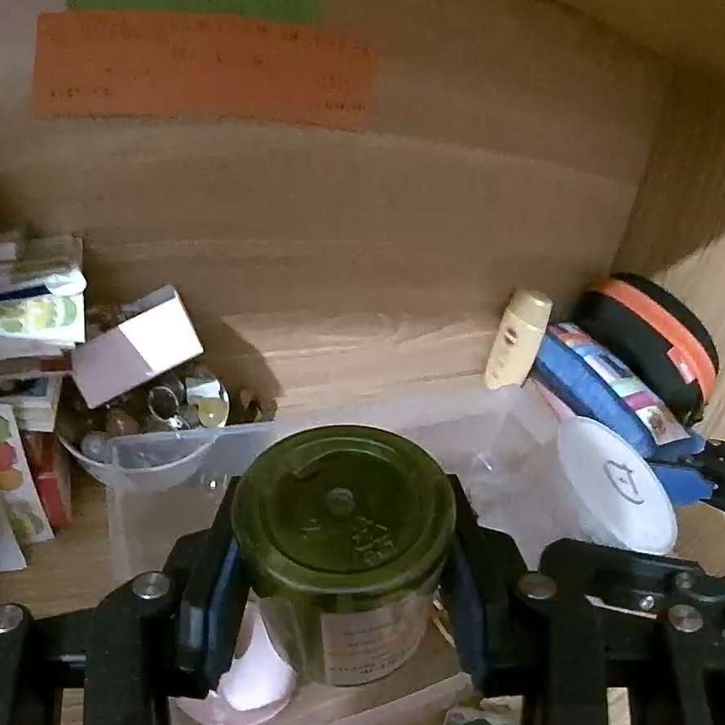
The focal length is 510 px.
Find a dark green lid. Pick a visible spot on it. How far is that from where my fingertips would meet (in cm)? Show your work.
Where the fingertips would meet: pixel (344, 495), depth ~ 13.1 cm
Dark green lid: pixel (344, 507), depth ~ 9.1 cm
Ahead = object depth - fingertip depth = 9.1 - 13.1 = -4.0 cm
Right of the fingertips ~ 0.0 cm
Down from the fingertips ~ -0.8 cm
Total distance = sqrt(ahead**2 + right**2 + down**2) = sqrt((-4.0)**2 + 0.0**2 + (-0.8)**2) = 4.1 cm
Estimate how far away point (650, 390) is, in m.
0.384
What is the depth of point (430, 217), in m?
0.364
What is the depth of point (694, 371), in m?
0.354
